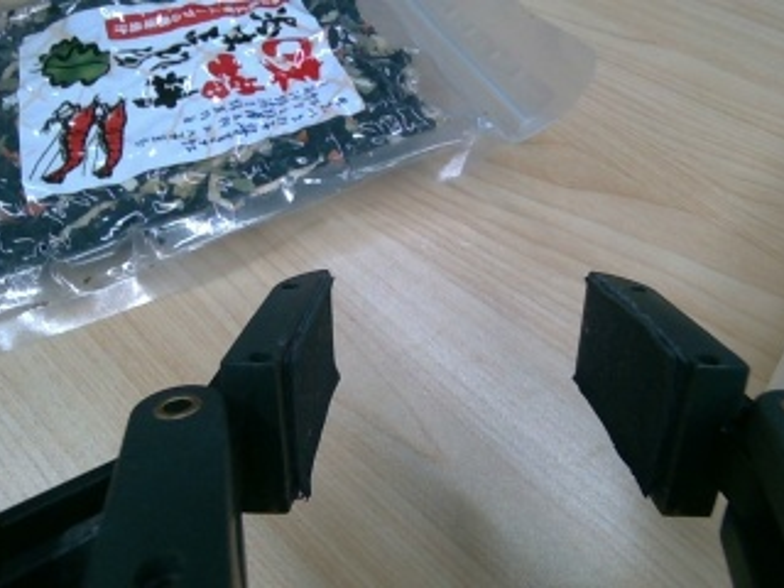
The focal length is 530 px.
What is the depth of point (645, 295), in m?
0.091
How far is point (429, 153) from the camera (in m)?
0.206
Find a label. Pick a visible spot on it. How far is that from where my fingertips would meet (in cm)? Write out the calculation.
Where the fingertips would meet: pixel (452, 325), depth ~ 11.2 cm
Label: pixel (160, 84), depth ~ 20.1 cm
Ahead = object depth - fingertip depth = 20.1 - 11.2 = 8.9 cm
Right of the fingertips ~ -10.4 cm
Down from the fingertips ~ -8.6 cm
Straight-line distance = sqrt(ahead**2 + right**2 + down**2) = sqrt(8.9**2 + (-10.4)**2 + (-8.6)**2) = 16.2 cm
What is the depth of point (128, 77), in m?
0.203
